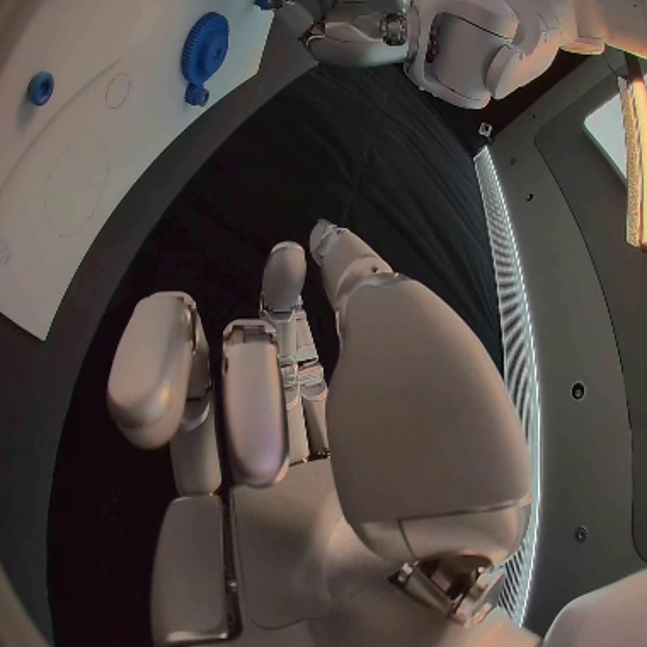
Work out whether the point at [417, 145] or the point at [148, 198] is the more distant one. Answer: The point at [417, 145]
Which has the larger depth value, the point at [540, 426] or the point at [503, 259]? Answer: The point at [503, 259]
How far off is the point at [503, 159] from the point at [148, 198]? Answer: Roughly 2.97 m
Checking: how far is the point at [511, 315] from my camera right now? Answer: Roughly 1.25 m
Report the point-to-point distance between the point at [417, 145] and the point at [503, 259]. Answer: Roughly 0.99 m
Please compute the straight-line distance between the point at [511, 315] and the point at [540, 426]. Answer: Roughly 0.65 m
